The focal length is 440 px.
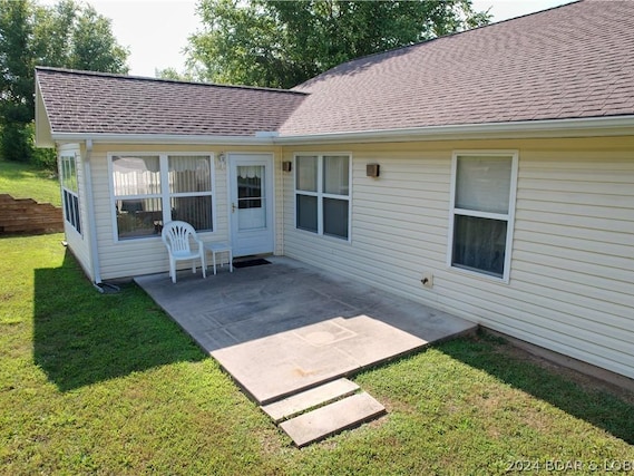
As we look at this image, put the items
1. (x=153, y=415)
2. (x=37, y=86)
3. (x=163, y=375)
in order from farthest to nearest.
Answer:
(x=37, y=86), (x=163, y=375), (x=153, y=415)

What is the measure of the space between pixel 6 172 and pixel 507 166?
22782 mm

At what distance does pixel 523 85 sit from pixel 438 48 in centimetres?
385

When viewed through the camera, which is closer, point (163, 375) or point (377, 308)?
point (163, 375)

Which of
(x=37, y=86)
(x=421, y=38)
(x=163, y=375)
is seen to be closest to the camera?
(x=163, y=375)

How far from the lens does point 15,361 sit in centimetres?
428

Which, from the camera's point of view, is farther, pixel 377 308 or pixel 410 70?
pixel 410 70

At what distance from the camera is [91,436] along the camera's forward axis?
317 cm

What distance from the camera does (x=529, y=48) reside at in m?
6.11

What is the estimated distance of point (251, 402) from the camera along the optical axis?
11.9 feet

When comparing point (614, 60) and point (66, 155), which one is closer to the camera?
point (614, 60)

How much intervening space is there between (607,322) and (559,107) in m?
2.08

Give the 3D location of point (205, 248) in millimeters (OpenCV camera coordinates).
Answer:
(-1899, 171, 7467)

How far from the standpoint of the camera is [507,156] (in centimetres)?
468

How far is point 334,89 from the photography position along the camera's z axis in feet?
31.2

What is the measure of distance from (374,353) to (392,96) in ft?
14.4

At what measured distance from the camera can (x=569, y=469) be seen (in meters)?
2.89

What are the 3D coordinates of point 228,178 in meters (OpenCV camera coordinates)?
(-1.56, -1.05, 7.79)

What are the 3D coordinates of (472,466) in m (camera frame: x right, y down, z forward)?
(1.04, 1.52, 2.89)

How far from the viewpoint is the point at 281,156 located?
27.3 feet

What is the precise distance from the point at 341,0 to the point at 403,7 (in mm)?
2611

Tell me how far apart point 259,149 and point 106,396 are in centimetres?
532

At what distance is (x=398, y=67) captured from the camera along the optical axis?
340 inches
